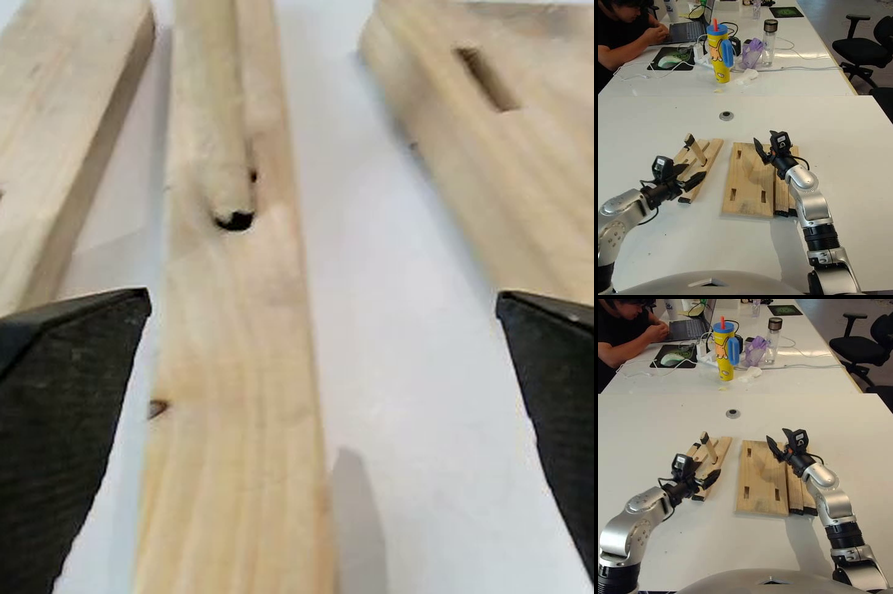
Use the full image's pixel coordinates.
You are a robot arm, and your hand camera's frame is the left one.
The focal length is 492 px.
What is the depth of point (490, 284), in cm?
16.1
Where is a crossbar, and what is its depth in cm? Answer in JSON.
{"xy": [200, 25], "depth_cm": 8.7}
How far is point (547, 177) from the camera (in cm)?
15.9
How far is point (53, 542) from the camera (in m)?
0.066
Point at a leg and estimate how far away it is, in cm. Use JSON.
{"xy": [234, 384], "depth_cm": 10.8}
